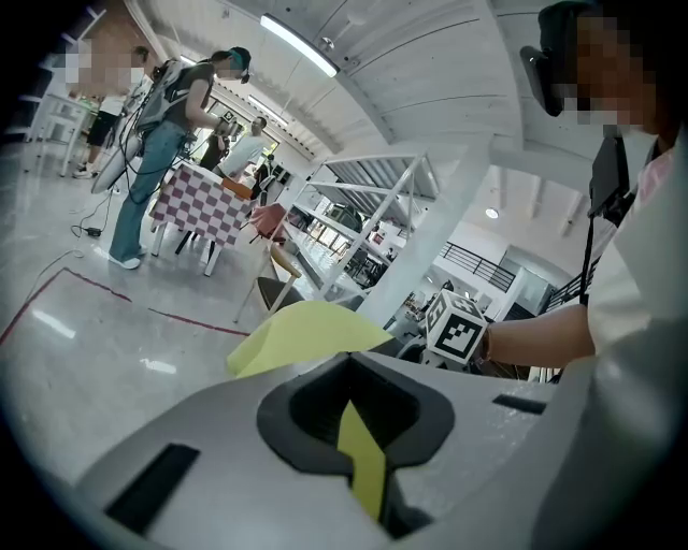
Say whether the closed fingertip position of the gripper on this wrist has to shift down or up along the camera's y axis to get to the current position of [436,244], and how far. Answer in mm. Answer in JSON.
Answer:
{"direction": "up", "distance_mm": 317}

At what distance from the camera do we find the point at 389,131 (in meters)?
2.172

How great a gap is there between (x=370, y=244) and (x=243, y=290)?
1308 millimetres

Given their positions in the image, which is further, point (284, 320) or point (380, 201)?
point (380, 201)

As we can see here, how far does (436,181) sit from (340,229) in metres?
1.070

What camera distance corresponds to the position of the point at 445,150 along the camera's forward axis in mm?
1589

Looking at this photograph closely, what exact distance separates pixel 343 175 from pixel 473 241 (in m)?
6.872

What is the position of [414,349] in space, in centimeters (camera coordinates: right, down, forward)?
(12.6, 14.2, 27.2)

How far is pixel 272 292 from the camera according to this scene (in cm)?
96.8

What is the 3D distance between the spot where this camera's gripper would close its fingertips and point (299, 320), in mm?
256

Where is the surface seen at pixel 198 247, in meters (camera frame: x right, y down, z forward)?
(-1.685, -0.292, 1.459)

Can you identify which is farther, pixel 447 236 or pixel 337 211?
pixel 337 211

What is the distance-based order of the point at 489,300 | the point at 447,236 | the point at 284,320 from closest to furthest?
the point at 284,320
the point at 447,236
the point at 489,300

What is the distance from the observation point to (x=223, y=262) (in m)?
1.600

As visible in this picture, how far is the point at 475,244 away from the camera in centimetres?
611.2

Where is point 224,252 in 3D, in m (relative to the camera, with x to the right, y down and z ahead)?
(-1.568, -0.260, 1.787)

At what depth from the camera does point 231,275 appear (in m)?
1.532

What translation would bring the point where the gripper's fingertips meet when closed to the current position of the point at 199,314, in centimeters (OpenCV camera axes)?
(-102.5, 23.1, 76.9)

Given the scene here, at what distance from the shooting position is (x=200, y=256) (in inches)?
54.01

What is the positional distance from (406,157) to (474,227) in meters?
7.540

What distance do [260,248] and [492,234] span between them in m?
8.641

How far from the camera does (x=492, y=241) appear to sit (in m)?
5.613

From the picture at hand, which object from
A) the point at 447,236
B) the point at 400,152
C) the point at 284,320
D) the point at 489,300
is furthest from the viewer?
the point at 489,300

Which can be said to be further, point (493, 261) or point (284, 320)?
point (493, 261)

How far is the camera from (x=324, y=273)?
1.357 meters

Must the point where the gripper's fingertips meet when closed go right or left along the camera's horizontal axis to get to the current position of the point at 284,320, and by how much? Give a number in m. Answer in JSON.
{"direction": "left", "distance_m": 0.131}

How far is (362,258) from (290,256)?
6.775 feet
